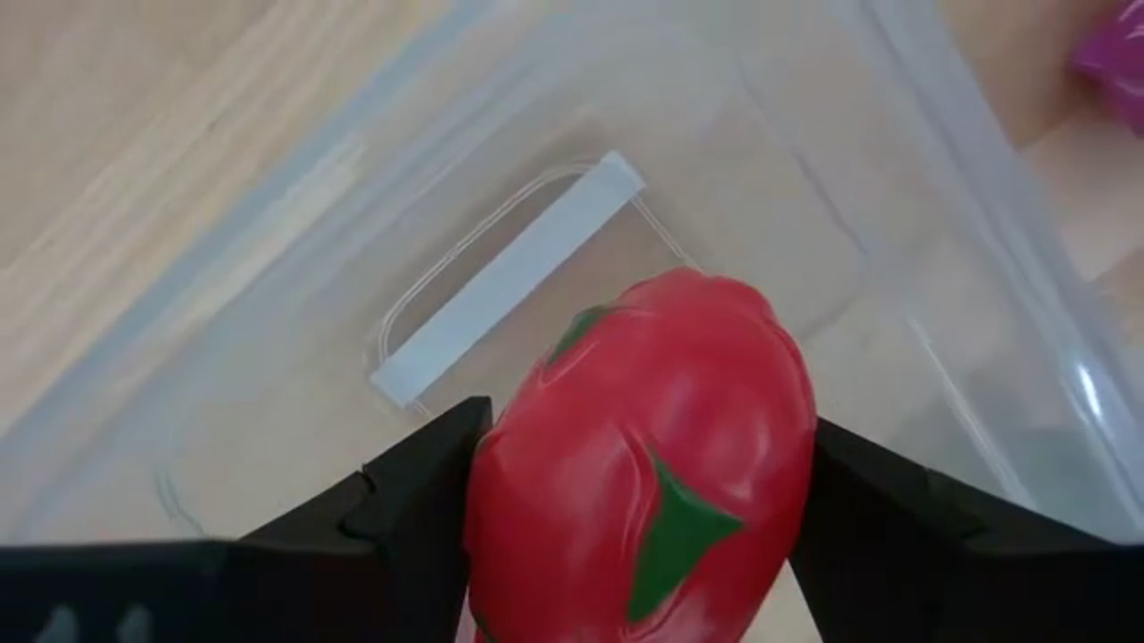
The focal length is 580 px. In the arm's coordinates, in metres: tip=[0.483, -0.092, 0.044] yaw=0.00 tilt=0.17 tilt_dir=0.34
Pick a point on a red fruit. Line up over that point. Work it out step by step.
Red fruit: pixel (640, 465)
Going straight down, the gripper lands at: (630, 427)
Error right in the image ~ -0.007 m
Error up in the image ~ 0.012 m, ignoring height (the point only appears below the landing spot because of the viewpoint)
Image right, in the arm's axes = (cos(yaw), sin(yaw)) = (cos(0.00), sin(0.00)) = (1.000, 0.000)
Image up, in the arm's axes = (-sin(yaw), cos(yaw)) = (0.000, 1.000)
Move = error right * image right + error up * image up = -0.007 * (1.000, 0.000) + 0.012 * (0.000, 1.000) = (-0.007, 0.012) m
Goal = tip + move = (0.483, -0.092) + (-0.007, 0.012) = (0.476, -0.080) m
Distance to move = sqrt((-0.007)**2 + 0.012**2) = 0.014 m
Lined up already (within 0.02 m)? 0.014 < 0.02, so yes
